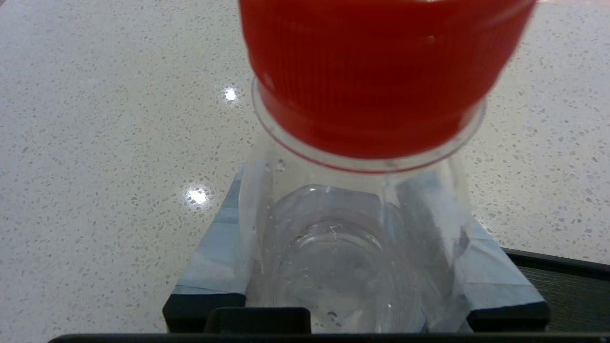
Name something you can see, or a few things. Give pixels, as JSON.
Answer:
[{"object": "red cap", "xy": [381, 72]}, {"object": "small water bottle", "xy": [362, 200]}]

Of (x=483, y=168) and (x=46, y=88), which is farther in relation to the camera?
(x=46, y=88)

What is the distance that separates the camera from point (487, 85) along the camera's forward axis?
0.284m

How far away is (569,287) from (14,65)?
0.583 metres

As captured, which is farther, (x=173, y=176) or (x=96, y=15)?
(x=96, y=15)

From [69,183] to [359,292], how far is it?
0.281m

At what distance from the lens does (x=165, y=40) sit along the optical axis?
0.355m

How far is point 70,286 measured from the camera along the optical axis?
0.817 ft

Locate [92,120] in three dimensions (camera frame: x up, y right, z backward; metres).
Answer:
(0.054, -0.220, -0.316)

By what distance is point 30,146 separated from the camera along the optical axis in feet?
1.016

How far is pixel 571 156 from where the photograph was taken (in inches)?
10.04

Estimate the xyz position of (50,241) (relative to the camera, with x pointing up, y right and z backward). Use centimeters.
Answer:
(-6.0, -22.3, -26.6)

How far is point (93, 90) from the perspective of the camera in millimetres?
333

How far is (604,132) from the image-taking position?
0.260m

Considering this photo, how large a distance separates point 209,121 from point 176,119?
0.036 m

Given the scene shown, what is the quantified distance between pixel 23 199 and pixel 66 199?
4.4cm

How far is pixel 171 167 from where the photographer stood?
286 millimetres
